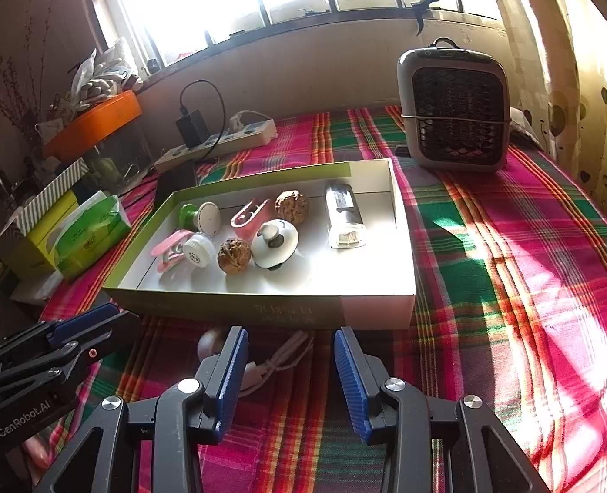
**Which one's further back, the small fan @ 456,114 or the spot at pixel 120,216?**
The spot at pixel 120,216 is the more distant one.

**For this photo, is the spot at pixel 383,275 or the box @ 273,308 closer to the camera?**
The box @ 273,308 is closest.

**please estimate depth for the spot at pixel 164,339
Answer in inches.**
The depth is 7.0 inches.

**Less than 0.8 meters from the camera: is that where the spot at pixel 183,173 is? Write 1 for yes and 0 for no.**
1

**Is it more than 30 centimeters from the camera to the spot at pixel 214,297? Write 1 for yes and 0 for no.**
0

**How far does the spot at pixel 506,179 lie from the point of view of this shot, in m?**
About 0.229 meters.

